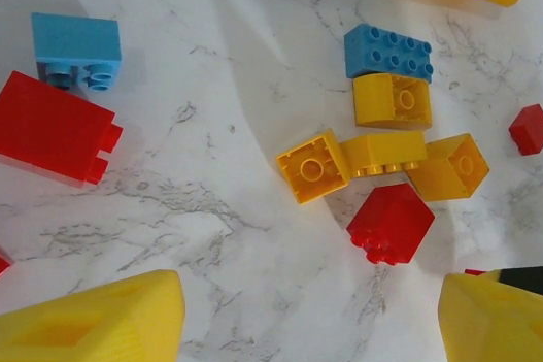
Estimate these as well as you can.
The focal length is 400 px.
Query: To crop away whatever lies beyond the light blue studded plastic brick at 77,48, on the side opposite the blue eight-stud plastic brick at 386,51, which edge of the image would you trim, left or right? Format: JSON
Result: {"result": "left"}
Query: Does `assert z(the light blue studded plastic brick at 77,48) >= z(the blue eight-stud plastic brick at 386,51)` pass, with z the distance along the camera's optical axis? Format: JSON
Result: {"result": "no"}
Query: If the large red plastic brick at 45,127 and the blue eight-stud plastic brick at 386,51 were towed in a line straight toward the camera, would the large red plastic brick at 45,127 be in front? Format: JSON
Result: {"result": "yes"}
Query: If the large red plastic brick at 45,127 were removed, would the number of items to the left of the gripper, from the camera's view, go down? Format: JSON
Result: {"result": "yes"}
